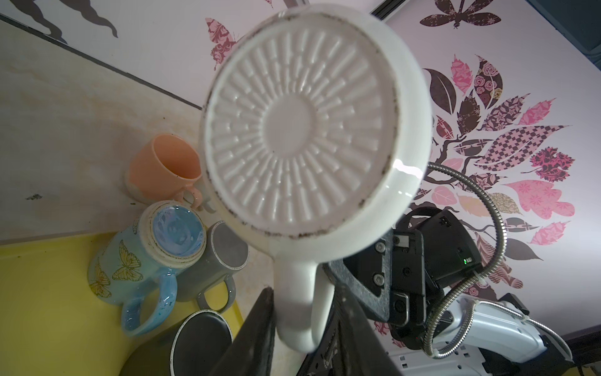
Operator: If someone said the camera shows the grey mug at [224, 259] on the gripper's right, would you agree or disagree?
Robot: Disagree
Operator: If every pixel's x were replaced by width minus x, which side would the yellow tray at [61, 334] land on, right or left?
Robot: Right
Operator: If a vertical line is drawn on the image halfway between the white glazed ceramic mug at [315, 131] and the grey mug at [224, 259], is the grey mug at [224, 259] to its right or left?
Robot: Left
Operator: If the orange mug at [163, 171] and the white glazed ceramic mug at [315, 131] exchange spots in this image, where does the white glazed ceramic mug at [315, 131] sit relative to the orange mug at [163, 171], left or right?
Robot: Left
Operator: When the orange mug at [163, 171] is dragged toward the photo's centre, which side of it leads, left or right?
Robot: Right
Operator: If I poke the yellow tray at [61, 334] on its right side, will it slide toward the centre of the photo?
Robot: No
